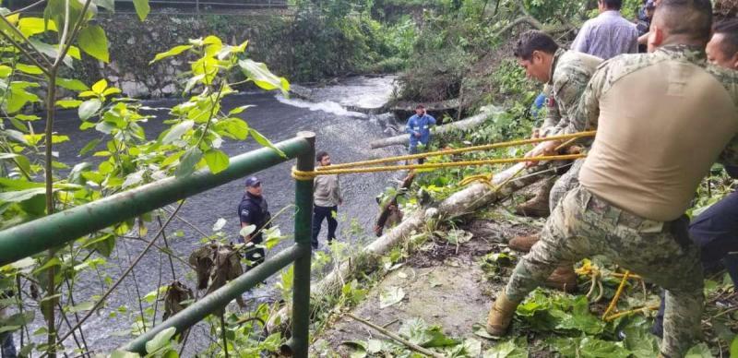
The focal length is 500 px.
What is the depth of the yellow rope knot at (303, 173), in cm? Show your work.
Edges: (291, 169), (317, 175)
Real size ~ 8.9 cm
Apparent size = sqrt((317 - 291)**2 + (175 - 169)**2) = 27 px
Distance = focal length * real size / apparent size = 500 * 8.9 / 27 = 164.8 cm
